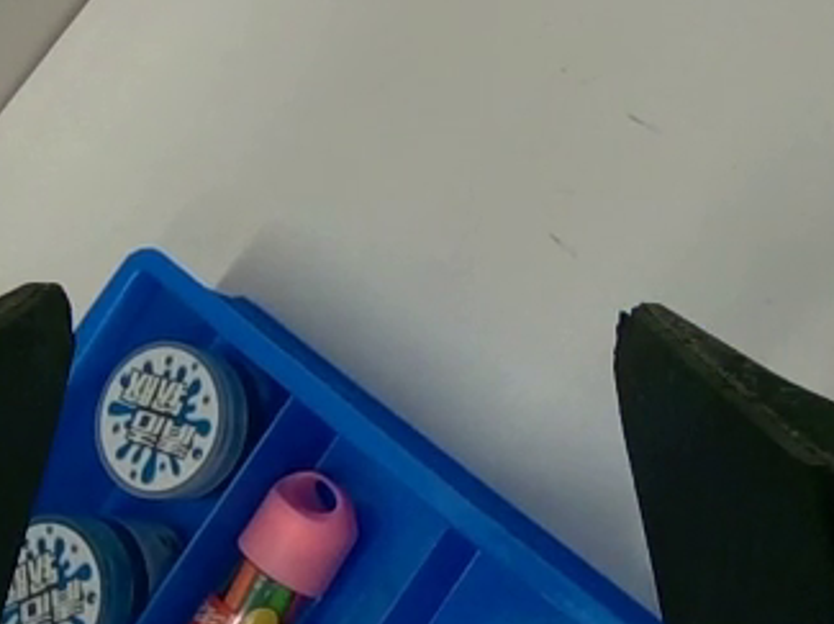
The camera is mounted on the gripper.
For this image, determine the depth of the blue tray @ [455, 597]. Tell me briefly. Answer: Depth: 41 centimetres.
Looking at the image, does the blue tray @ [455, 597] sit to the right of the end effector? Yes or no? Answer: Yes.
